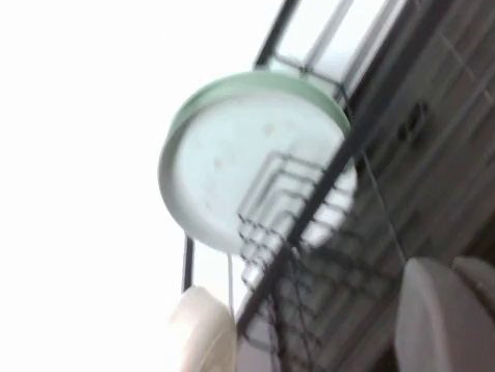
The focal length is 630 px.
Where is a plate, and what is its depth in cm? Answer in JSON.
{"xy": [232, 132], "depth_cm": 58.4}
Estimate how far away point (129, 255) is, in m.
0.83
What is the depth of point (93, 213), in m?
0.79
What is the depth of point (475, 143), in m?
0.45
